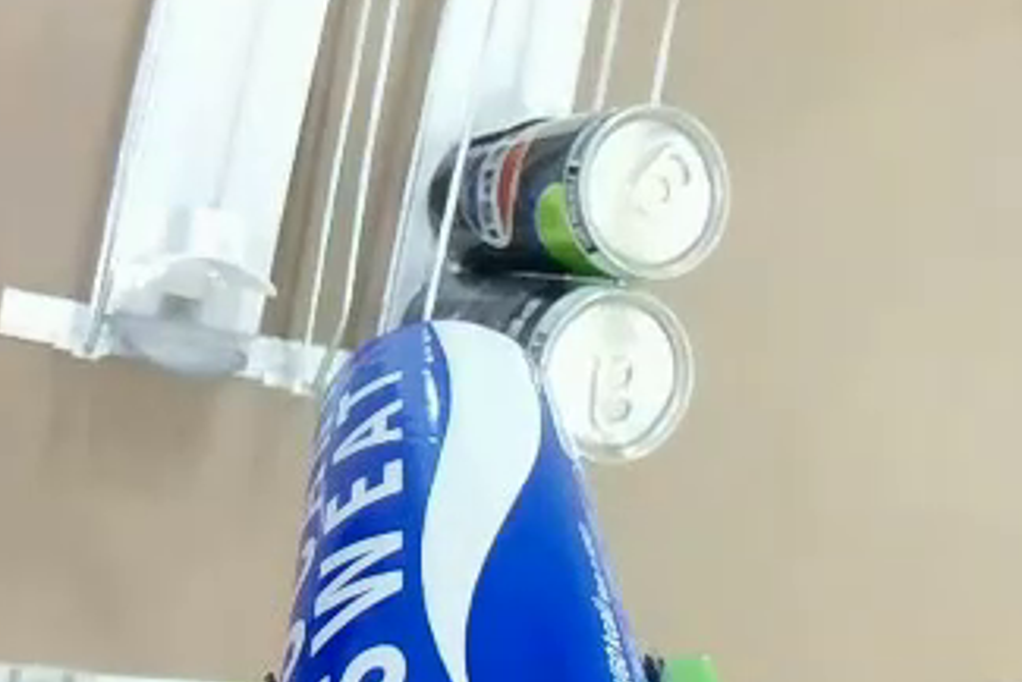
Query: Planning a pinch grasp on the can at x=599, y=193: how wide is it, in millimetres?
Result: The can at x=599, y=193: about 50 millimetres.
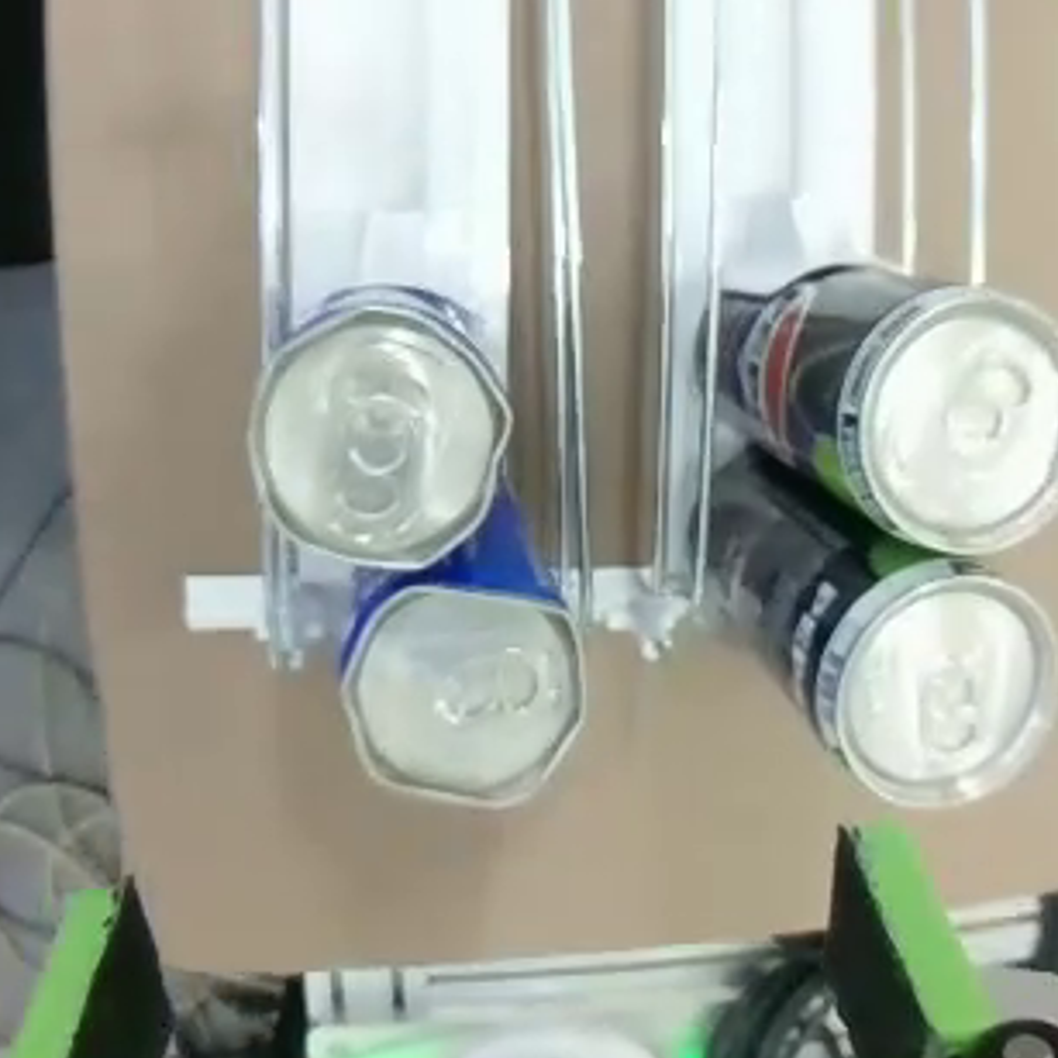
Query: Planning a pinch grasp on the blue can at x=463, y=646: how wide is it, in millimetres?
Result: The blue can at x=463, y=646: about 50 millimetres.
